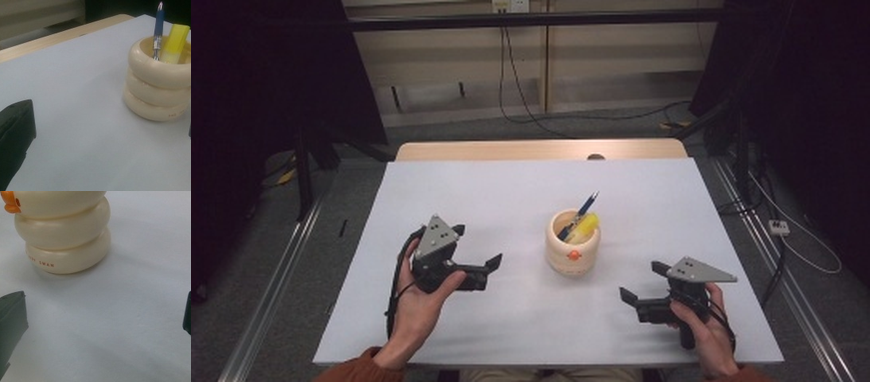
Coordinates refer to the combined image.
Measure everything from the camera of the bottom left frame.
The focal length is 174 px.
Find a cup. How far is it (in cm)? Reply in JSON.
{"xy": [64, 235], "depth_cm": 15.4}
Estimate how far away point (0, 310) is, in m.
0.071
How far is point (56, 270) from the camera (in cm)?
18.1
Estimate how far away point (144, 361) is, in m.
0.121
